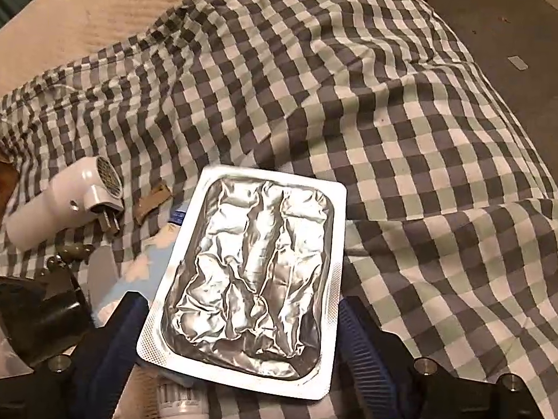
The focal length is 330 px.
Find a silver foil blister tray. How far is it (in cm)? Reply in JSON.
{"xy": [252, 275], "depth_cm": 11.9}
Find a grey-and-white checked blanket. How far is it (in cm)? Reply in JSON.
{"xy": [431, 153], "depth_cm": 14.3}
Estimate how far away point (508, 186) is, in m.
0.123
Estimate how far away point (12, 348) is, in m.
0.126
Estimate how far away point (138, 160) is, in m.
0.233
